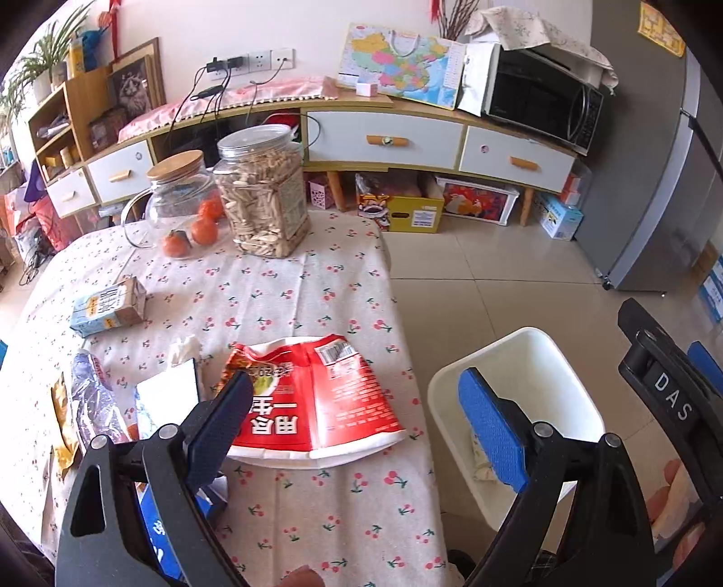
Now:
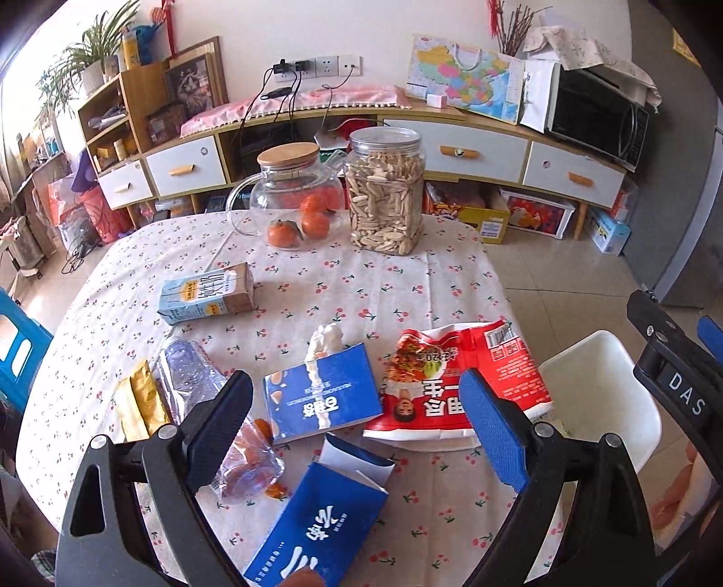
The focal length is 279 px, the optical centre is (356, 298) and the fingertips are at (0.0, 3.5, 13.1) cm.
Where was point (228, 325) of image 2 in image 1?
[124, 337]
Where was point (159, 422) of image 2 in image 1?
[68, 426]
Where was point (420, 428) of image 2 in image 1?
[244, 446]
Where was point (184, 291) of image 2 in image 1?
[88, 307]
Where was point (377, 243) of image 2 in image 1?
[255, 247]
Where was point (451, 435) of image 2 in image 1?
[276, 455]
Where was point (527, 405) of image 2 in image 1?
[363, 434]
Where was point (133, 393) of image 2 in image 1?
[53, 401]
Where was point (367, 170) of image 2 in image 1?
[234, 175]
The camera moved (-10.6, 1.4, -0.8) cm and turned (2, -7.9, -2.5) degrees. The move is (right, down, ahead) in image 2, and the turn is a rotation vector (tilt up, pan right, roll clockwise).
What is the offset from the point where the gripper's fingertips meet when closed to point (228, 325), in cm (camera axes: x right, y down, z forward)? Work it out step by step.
Same point in image 1: (124, 337)
Lens distortion: too large to triangulate
Estimated depth: about 29.8 cm
Right of the camera: about -14.7 cm
Down from the camera: about 3.1 cm
From the fingertips = (right, down, depth) - fingertips = (-14.7, 3.1, 29.8) - (0.0, 3.5, 13.1) = (-14.7, -0.4, 16.7) cm
Between the fingers? no
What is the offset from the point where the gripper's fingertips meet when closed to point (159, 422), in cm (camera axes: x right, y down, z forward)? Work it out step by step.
Same point in image 1: (68, 426)
Lens distortion: too large to triangulate
Estimated depth: about 18.7 cm
Right of the camera: about -17.8 cm
Down from the camera: about 11.2 cm
From the fingertips = (right, down, depth) - fingertips = (-17.8, 11.2, 18.7) - (0.0, 3.5, 13.1) = (-17.8, 7.7, 5.6) cm
Between the fingers? no
